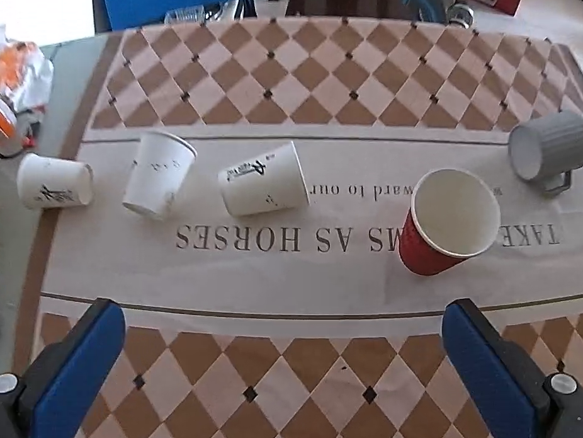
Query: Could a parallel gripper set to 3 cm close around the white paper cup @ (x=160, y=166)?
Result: no
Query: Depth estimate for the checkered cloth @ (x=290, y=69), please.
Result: 57.0 cm
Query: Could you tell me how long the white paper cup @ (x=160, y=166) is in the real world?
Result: 9.7 cm
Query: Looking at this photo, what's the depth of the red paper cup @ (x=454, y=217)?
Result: 36.6 cm
